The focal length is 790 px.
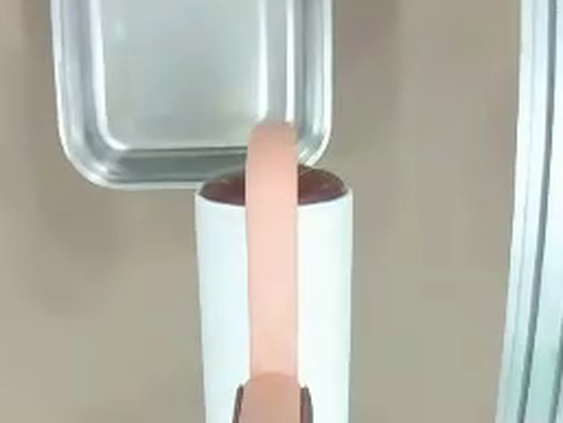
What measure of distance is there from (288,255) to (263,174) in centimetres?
2.0

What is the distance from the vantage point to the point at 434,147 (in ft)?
1.43

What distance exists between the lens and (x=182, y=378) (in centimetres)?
44.8

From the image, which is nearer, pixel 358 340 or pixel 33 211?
pixel 33 211

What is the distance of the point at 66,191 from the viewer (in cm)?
42.1

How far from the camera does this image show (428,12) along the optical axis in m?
0.42

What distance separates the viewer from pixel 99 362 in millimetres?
441

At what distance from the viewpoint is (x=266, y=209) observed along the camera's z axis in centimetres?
18.3

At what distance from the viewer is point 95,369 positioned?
17.38 inches

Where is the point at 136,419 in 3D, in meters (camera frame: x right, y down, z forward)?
(-0.085, 0.121, 0.450)

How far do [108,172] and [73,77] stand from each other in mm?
48

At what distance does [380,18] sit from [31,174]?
0.20 metres

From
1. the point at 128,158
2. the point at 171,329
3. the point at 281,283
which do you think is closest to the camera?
the point at 281,283

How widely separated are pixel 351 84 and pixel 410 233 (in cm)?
9.0

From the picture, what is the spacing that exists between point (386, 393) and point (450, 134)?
156 millimetres

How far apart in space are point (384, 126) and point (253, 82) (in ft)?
0.25

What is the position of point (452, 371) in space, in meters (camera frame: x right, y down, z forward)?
(0.103, 0.094, 0.463)

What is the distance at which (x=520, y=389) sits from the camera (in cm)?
63.3

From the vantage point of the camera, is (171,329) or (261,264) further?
(171,329)

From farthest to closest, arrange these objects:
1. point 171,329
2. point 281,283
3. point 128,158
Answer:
point 171,329
point 128,158
point 281,283

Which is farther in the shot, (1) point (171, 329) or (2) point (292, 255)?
(1) point (171, 329)

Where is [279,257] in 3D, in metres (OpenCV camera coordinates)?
(0.000, 0.011, 0.183)

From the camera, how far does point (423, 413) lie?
1.532 feet
